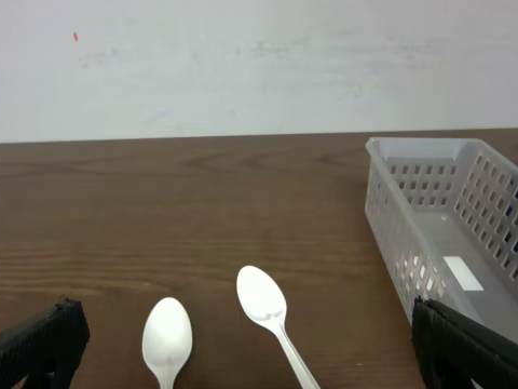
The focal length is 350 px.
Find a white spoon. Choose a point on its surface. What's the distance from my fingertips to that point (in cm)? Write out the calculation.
Where the fingertips would meet: pixel (242, 319), depth ≈ 9.5 cm
White spoon: pixel (167, 336), depth ≈ 27.1 cm
Ahead = object depth - fingertip depth = 27.1 - 9.5 = 17.6 cm
Right of the fingertips ≈ -5.9 cm
Down from the fingertips ≈ 7.6 cm
Total distance = √(ahead² + right² + down²) = √(17.6² + (-5.9)² + 7.6²) = 20.1 cm
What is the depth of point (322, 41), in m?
0.54
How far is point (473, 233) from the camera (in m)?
0.35
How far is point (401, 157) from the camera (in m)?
0.38
